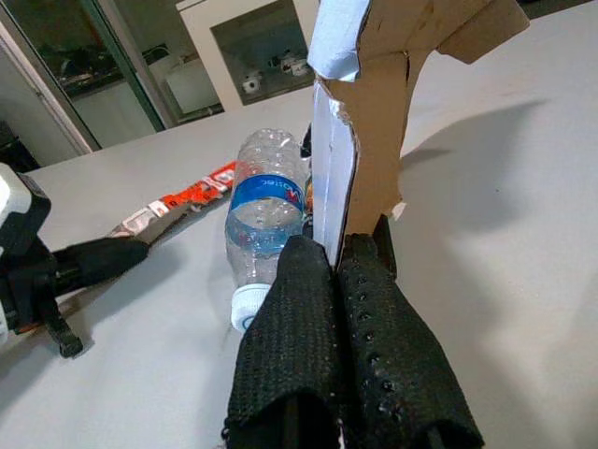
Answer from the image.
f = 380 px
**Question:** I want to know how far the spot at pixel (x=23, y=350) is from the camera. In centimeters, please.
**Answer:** Roughly 27.0 cm.

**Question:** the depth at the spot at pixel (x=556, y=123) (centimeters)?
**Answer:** 26.1 cm, roughly.

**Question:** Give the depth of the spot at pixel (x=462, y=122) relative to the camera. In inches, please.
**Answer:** 12.5 in from the camera.

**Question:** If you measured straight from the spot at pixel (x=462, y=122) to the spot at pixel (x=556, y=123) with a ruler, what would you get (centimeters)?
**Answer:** Around 7.1 cm.

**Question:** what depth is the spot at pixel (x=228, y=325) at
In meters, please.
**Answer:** Maybe 0.210 m.

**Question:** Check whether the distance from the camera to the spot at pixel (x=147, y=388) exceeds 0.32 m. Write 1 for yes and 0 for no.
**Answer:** 0

